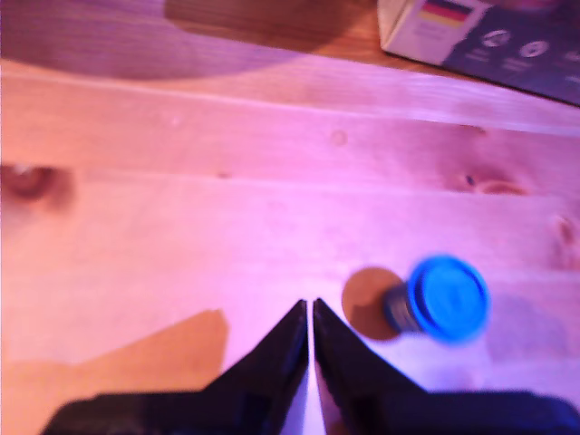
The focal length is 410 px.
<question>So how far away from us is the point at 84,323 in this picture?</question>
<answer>17.9 centimeters.</answer>
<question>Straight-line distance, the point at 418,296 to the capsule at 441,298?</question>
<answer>1.0 centimeters.</answer>
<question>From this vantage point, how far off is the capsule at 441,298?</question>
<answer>17.4 centimeters.</answer>
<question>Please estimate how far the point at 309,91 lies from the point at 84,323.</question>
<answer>17.5 centimeters.</answer>
